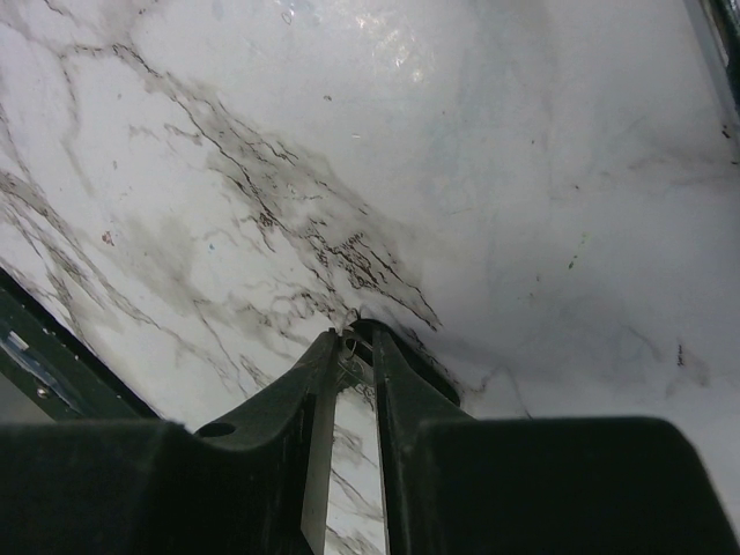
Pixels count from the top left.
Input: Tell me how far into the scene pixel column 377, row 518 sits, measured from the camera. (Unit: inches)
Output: 8.8 in
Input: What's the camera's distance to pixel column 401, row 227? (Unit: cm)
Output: 13.0 cm
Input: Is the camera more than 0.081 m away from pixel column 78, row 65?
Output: yes
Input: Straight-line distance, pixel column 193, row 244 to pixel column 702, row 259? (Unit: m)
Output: 0.163 m
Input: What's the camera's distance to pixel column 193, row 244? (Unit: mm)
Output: 176 mm
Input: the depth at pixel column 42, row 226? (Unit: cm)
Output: 22.2 cm
